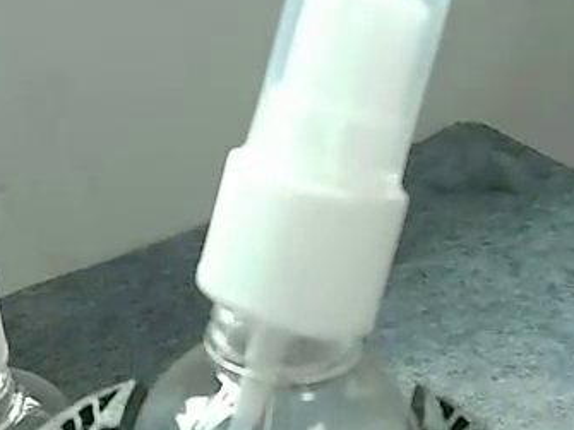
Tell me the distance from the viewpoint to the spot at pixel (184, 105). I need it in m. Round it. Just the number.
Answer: 0.38
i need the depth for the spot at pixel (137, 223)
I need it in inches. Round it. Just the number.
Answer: 15
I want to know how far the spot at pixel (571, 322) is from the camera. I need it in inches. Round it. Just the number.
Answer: 12
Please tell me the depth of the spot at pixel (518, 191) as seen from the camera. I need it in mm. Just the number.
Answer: 406
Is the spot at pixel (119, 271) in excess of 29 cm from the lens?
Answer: Yes
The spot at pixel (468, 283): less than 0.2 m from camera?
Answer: No
